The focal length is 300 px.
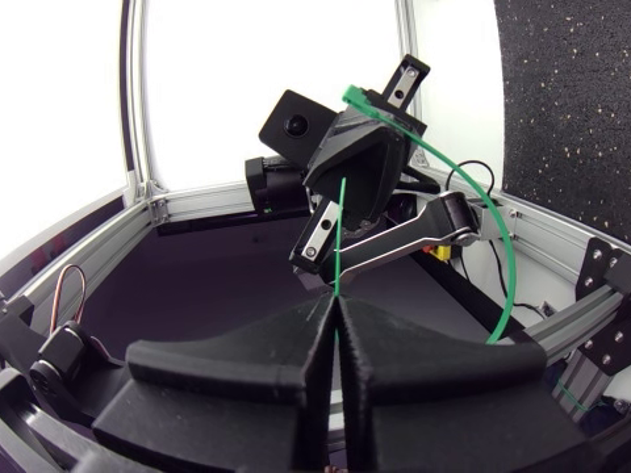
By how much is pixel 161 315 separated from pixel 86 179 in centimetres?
182.4

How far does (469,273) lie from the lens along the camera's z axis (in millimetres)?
629

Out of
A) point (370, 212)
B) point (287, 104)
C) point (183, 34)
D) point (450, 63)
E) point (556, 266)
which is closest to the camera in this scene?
point (370, 212)

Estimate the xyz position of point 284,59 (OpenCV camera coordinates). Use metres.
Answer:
(-0.088, -0.455, 0.676)

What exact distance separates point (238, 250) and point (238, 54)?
2.568 meters

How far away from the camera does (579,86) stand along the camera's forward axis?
9.42 inches

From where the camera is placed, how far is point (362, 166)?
6.14 inches

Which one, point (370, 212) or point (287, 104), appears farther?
point (287, 104)

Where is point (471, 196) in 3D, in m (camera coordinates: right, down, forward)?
(0.311, -0.079, 0.538)

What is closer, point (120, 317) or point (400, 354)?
point (400, 354)

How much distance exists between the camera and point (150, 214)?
2.311 feet

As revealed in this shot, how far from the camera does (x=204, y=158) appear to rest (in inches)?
29.03

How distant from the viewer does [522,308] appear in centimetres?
44.4

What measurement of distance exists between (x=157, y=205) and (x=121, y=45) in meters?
0.455

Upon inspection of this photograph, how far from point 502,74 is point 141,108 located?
2.694 feet

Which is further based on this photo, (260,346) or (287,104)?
(287,104)

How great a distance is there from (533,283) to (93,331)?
2587 millimetres

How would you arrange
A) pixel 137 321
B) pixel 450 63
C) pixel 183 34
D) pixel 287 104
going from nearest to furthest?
pixel 287 104 → pixel 450 63 → pixel 183 34 → pixel 137 321

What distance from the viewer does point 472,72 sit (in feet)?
1.573

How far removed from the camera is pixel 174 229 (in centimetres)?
296.5

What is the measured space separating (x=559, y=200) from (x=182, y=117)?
2.750 ft

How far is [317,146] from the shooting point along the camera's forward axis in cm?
20.4

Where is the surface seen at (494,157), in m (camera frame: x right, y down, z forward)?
(0.339, -0.149, 0.480)
